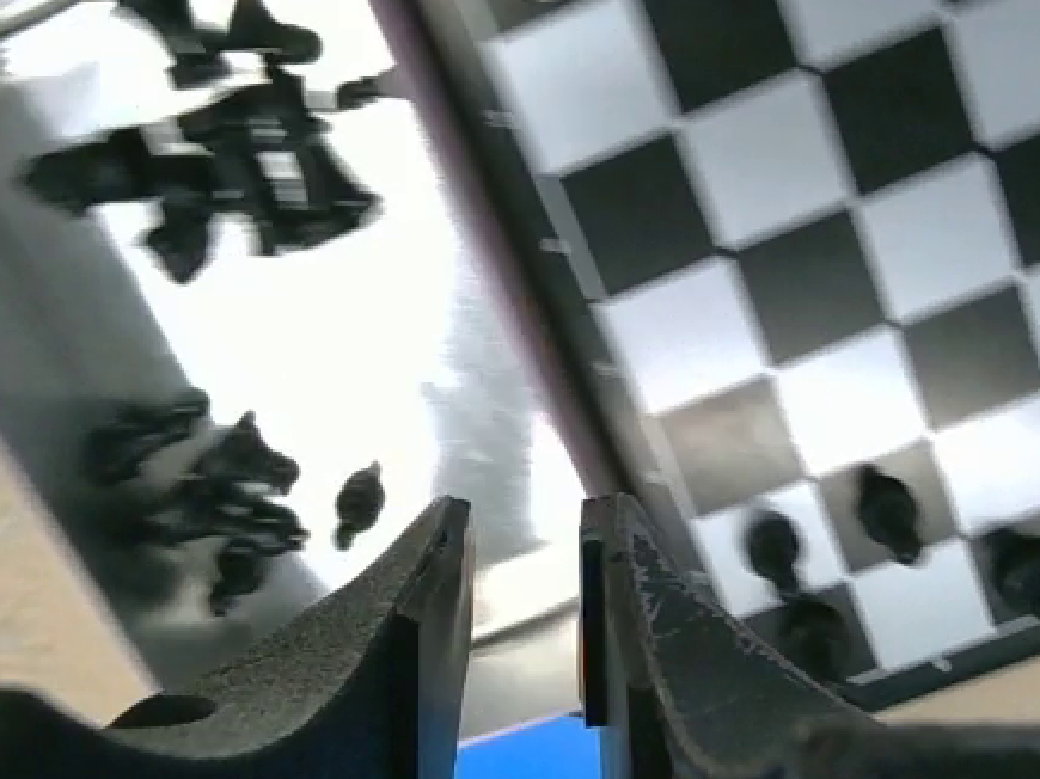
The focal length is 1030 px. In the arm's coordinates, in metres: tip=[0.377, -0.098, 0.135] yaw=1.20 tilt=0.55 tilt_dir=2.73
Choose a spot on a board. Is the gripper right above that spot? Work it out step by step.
Board: at (1024, 82)
Spot straight below the gripper: (550, 331)
Error right in the picture ≈ 0.106 m
Error up in the picture ≈ 0.058 m
Picture right, in the arm's axes = (cos(yaw), sin(yaw)) = (cos(1.20), sin(1.20)) = (0.362, 0.932)
Picture up, in the arm's axes = (-sin(yaw), cos(yaw)) = (-0.932, 0.362)
Move = error right · picture right + error up · picture up = 0.106 · (0.362, 0.932) + 0.058 · (-0.932, 0.362) = (-0.016, 0.120) m
New position = tip + move = (0.377, -0.098) + (-0.016, 0.120) = (0.361, 0.022) m
Distance to move = √((-0.016)² + 0.120²) = 0.121 m
Lined up (within 0.02 m)? 0.121 ≥ 0.02, so no
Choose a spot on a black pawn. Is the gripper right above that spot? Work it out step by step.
Black pawn: at (885, 507)
Spot straight below the gripper: (550, 331)
Error right in the picture ≈ 0.085 m
Error up in the picture ≈ -0.047 m
Picture right, in the arm's axes = (cos(yaw), sin(yaw)) = (cos(1.20), sin(1.20)) = (0.362, 0.932)
Picture up, in the arm's axes = (-sin(yaw), cos(yaw)) = (-0.932, 0.362)
Move = error right · picture right + error up · picture up = 0.085 · (0.362, 0.932) + (-0.047) · (-0.932, 0.362) = (0.075, 0.062) m
New position = tip + move = (0.377, -0.098) + (0.075, 0.062) = (0.452, -0.036) m
Distance to move = √(0.075² + 0.062²) = 0.097 m
Lined up (within 0.02 m)? 0.097 ≥ 0.02, so no
